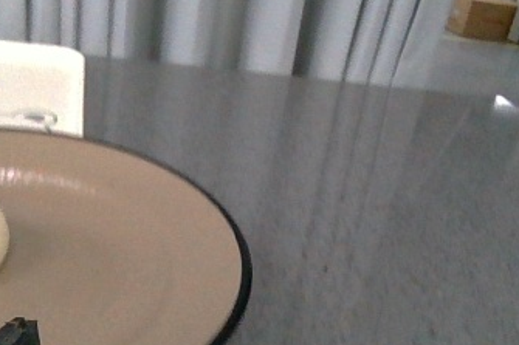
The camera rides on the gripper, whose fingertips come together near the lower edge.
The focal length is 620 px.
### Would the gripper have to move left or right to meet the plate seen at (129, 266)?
Left

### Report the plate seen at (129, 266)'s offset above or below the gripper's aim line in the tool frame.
Down 9.8 cm

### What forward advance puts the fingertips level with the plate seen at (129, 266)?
15.4 cm

